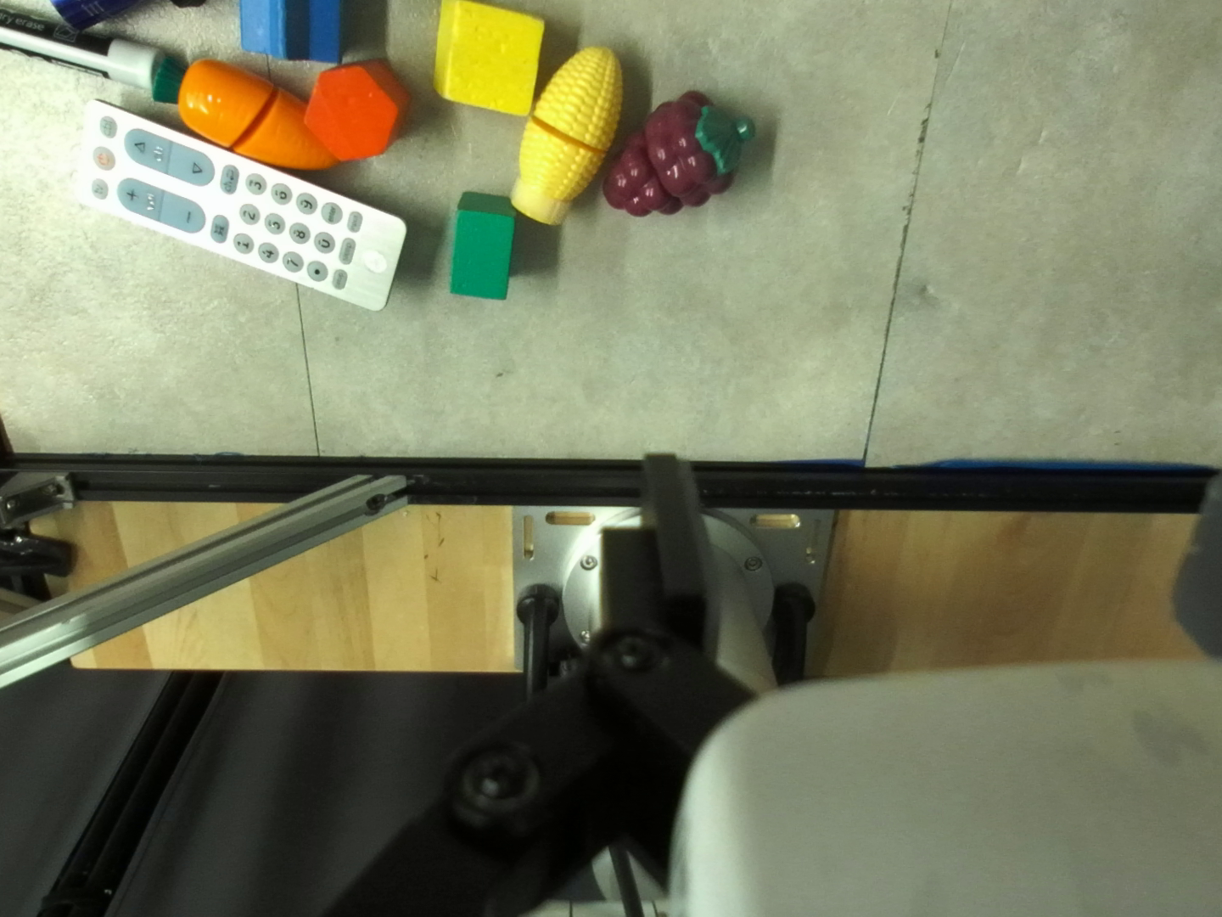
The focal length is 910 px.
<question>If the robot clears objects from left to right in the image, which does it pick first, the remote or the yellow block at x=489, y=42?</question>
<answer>the remote</answer>
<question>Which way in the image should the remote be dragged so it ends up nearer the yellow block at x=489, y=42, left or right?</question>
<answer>right</answer>
